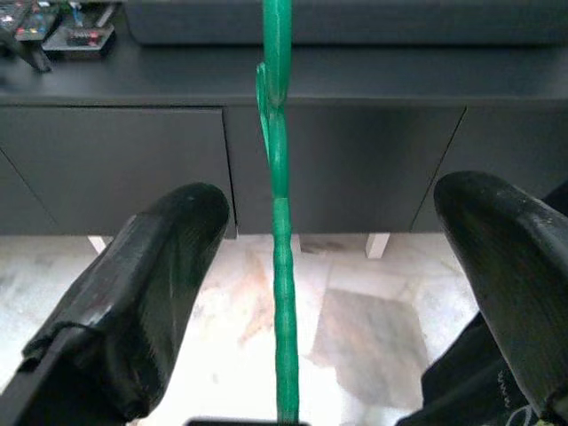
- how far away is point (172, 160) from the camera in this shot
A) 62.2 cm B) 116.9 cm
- A
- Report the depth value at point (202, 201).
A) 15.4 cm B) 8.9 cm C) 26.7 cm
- B
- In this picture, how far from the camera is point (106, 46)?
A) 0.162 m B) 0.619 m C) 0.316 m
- B
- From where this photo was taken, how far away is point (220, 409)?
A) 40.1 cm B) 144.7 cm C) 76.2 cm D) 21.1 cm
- C
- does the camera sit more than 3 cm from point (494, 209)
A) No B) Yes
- B
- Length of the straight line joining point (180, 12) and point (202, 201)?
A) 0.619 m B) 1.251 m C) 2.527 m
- A
